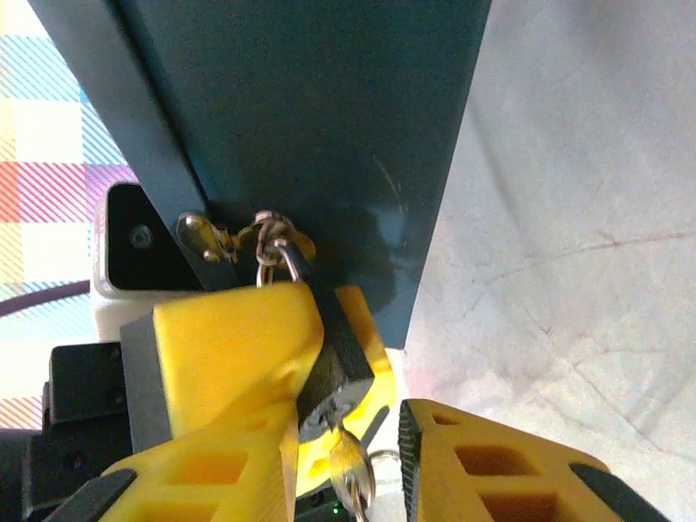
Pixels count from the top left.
<question>The padlock seen at <335, 353> — how much sideways and how much up or down to line up in centimetres? Number only. Count right and up as positive.</question>
<answer>(-0.3, +1.7)</answer>
<question>Camera-to-padlock seen at <335, 353> range in centimetres? Number only.</question>
<answer>8.8</answer>
